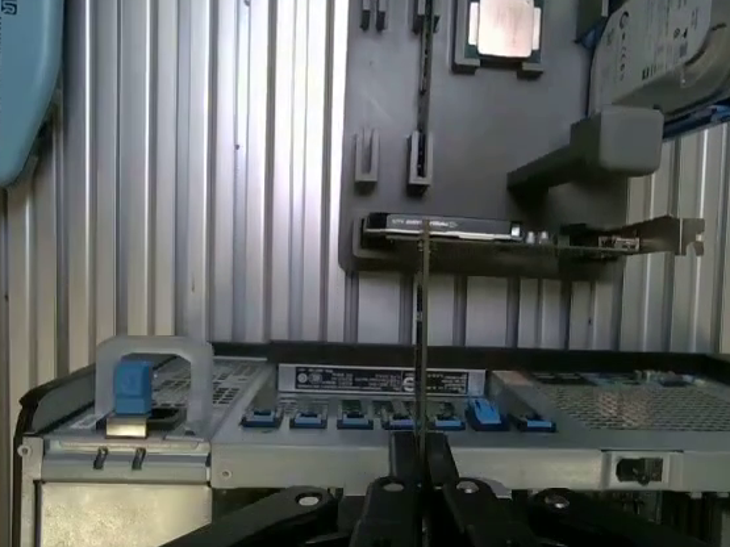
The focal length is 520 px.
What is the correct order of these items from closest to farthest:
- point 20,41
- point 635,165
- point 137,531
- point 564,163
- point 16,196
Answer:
point 137,531 → point 635,165 → point 564,163 → point 20,41 → point 16,196

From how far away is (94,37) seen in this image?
0.36 metres

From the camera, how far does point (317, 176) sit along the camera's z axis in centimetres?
36.9

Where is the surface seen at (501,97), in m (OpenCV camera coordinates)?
(0.096, -0.123, 0.363)

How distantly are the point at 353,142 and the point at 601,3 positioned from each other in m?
0.18

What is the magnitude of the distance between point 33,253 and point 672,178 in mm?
463

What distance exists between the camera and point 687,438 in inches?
8.76

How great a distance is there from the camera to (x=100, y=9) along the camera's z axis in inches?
14.11

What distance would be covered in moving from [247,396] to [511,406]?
0.15 m

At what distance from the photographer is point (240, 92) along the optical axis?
36.5cm

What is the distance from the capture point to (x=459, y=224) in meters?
0.29

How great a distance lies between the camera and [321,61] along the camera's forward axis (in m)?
0.37

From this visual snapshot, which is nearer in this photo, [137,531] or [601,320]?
[137,531]

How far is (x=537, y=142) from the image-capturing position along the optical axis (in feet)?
1.20

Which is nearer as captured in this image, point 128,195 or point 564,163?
point 564,163

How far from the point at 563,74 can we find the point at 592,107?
0.03 m

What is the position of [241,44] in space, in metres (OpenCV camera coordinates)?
(-0.086, -0.159, 0.365)
